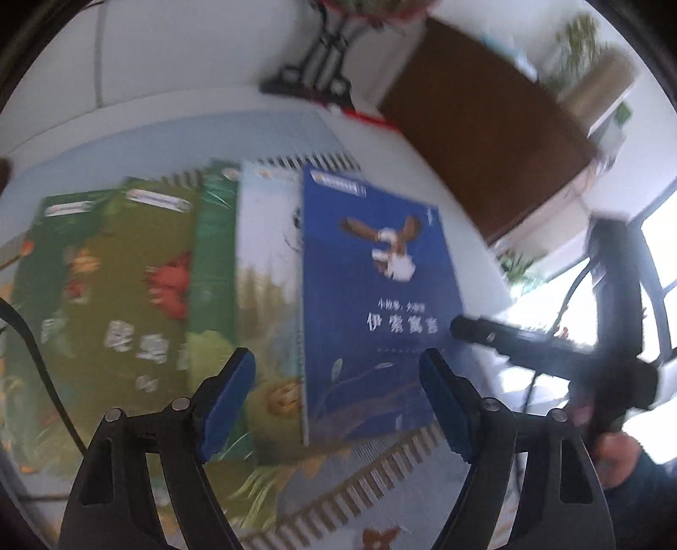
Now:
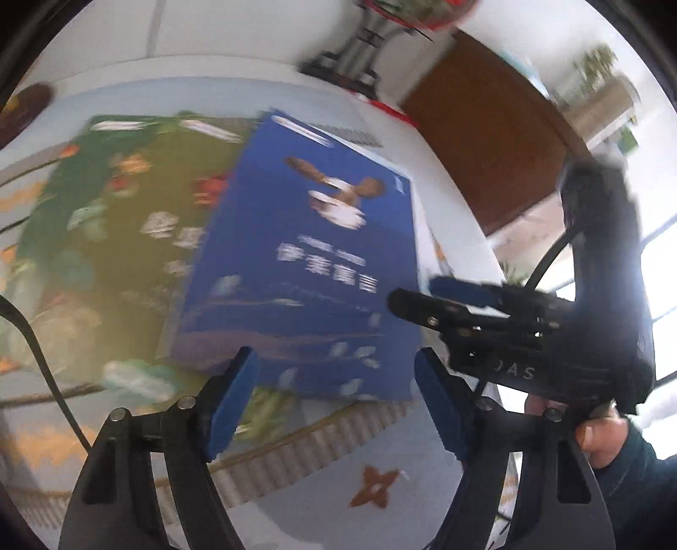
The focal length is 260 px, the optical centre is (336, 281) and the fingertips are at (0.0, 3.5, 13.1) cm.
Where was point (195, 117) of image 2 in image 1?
[139, 185]
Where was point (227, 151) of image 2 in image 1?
[176, 226]
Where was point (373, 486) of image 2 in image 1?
[374, 543]
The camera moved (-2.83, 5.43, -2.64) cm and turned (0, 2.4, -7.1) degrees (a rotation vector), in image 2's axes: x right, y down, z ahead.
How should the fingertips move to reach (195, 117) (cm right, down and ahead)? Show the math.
Match in image 1: (139, 185)
Lens distortion: too large to triangulate
Depth ≈ 18.8 cm
Right of the camera ≈ -13.8 cm
Down from the camera ≈ -16.1 cm
From the fingertips = (right, down, depth) - fingertips = (-13.8, -16.1, 18.8) - (0.0, 3.5, 13.1) = (-13.8, -19.6, 5.7) cm
Is that point where the fingertips would close? no
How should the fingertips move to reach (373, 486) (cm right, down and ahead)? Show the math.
Match in image 1: (374, 543)
Lens distortion: too large to triangulate
Depth ≈ 14.7 cm
Right of the camera ≈ 2.8 cm
Down from the camera ≈ 15.2 cm
From the fingertips = (right, down, depth) - fingertips = (2.8, 15.2, 14.7) - (0.0, 3.5, 13.1) = (2.8, 11.7, 1.6) cm
Is that point where the fingertips would close? no
